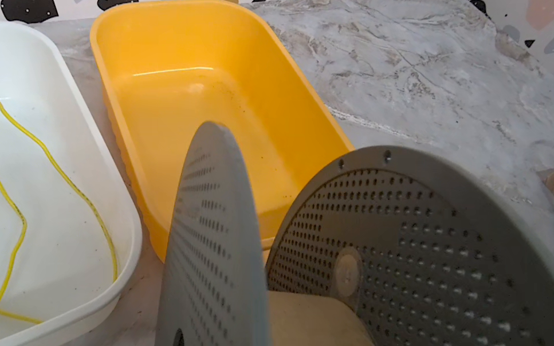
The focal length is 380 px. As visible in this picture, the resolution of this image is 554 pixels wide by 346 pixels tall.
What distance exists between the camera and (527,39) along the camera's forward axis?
0.735 metres

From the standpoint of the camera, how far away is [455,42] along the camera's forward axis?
0.627 meters

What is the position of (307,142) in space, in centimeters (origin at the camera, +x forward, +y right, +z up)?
(34.2, 2.1, 2.0)

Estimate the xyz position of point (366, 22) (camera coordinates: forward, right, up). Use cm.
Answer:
(59.3, 10.4, 17.6)

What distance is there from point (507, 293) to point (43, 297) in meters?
0.241

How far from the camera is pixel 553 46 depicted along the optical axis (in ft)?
2.338

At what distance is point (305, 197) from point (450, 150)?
1.050ft

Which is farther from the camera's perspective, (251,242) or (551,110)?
(551,110)

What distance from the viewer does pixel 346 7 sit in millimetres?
602

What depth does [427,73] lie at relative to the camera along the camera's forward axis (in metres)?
0.557

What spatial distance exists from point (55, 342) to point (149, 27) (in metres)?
0.285

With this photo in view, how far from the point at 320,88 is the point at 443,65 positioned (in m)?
0.189

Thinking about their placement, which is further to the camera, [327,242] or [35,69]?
[35,69]

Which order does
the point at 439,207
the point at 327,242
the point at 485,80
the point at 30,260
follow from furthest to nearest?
the point at 485,80
the point at 30,260
the point at 327,242
the point at 439,207

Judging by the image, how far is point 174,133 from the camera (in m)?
0.352

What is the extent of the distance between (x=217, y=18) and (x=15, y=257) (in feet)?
0.923

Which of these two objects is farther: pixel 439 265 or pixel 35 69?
pixel 35 69

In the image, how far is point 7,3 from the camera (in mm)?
380

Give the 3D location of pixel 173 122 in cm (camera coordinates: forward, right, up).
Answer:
(36.0, -9.8, 4.4)

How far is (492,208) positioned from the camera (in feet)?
0.353

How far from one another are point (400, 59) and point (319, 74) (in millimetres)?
124

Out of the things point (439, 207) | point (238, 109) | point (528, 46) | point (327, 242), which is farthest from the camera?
point (528, 46)

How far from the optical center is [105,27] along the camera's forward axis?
1.070 feet
